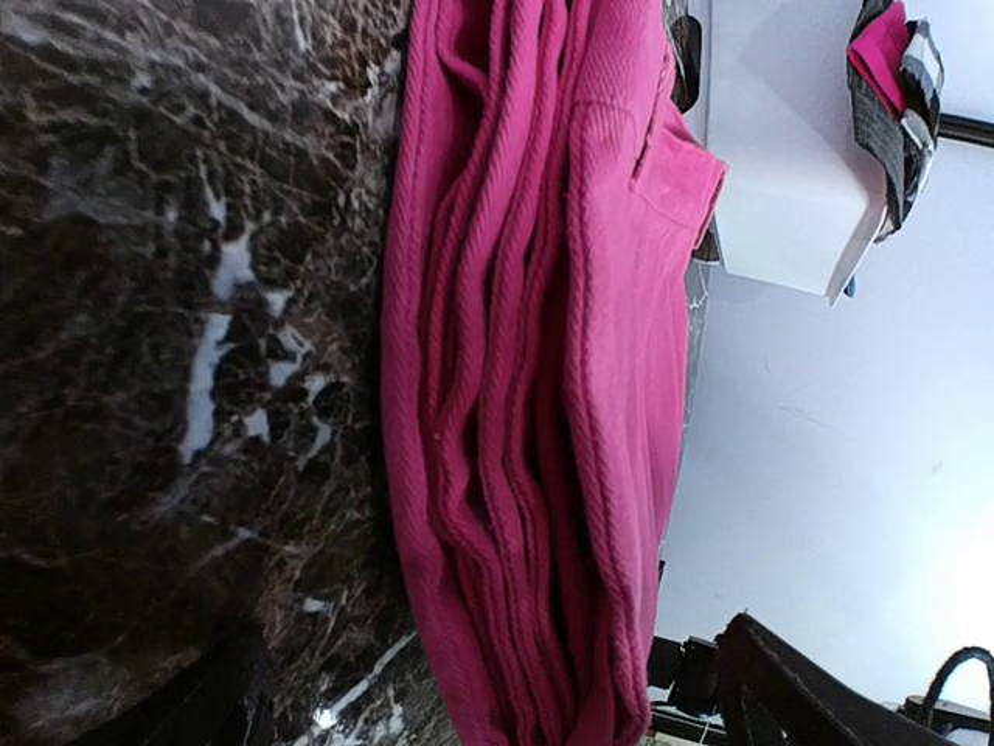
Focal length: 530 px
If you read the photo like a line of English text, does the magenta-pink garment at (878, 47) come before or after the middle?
after
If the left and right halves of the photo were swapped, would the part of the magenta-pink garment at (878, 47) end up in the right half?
no
